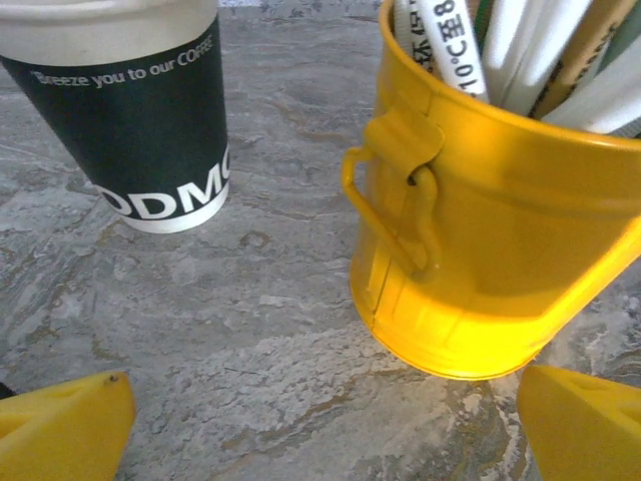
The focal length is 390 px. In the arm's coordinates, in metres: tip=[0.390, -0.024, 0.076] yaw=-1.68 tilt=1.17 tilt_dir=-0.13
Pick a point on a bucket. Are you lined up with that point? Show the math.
Bucket: pixel (481, 261)
Where the gripper would land if lowered straight down: (322, 451)
Error right in the picture: about 0.039 m
Error up in the picture: about 0.025 m
Picture right, in the arm's axes = (cos(yaw), sin(yaw)) = (cos(-1.68), sin(-1.68)) = (-0.109, -0.994)
Picture up, in the arm's axes = (-sin(yaw), cos(yaw)) = (0.994, -0.109)
Move = error right * picture right + error up * picture up = 0.039 * (-0.109, -0.994) + 0.025 * (0.994, -0.109) = (0.021, -0.041) m
New position = tip + move = (0.390, -0.024) + (0.021, -0.041) = (0.411, -0.065) m
Length of the move = sqrt(0.021^2 + (-0.041)^2) = 0.046 m
Lined up (within 0.02 m)? 0.046 >= 0.02, so no
